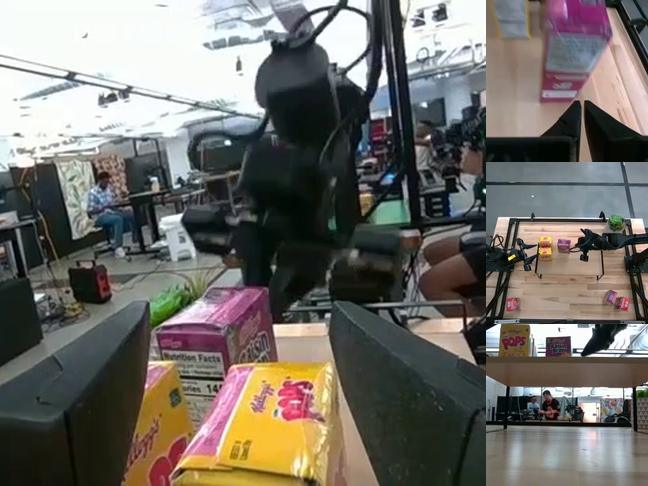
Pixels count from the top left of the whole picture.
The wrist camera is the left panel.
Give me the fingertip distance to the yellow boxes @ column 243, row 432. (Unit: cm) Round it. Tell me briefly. roughly 4 cm
